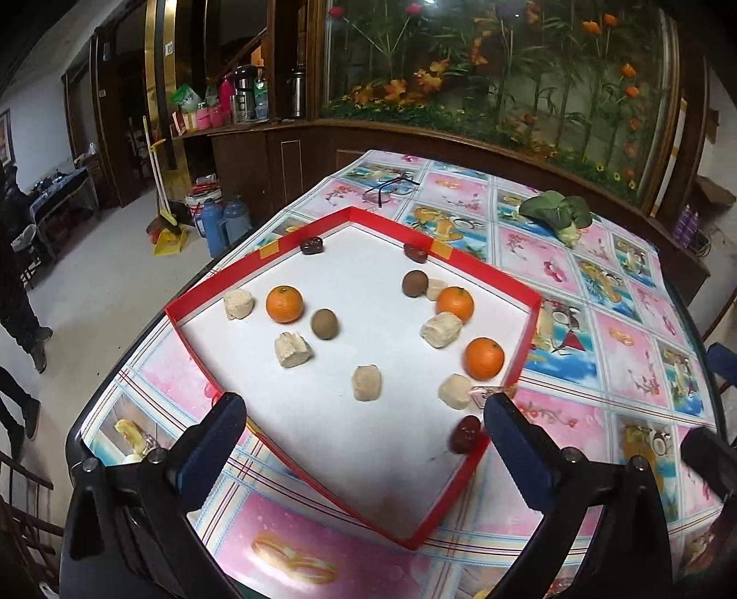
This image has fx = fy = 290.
Work out the camera-relative left/right, up/down and forward/back move that takes the brown fruit at 324,324 to the spot where the orange at 284,303 is. [millimetres]
Answer: left: 32 millimeters / up: 17 millimeters / forward: 1 millimeter
As seen in the frame, should the orange at 284,303 be carried up or down to reach the dark red date?
Answer: down
Assess: is the brown fruit at 324,324 narrow enough for a finger spread of 10 millimeters?
Answer: nope
Is the dark red date found to the left or right of the orange at 284,303 in this wrist-cam image?
Answer: right
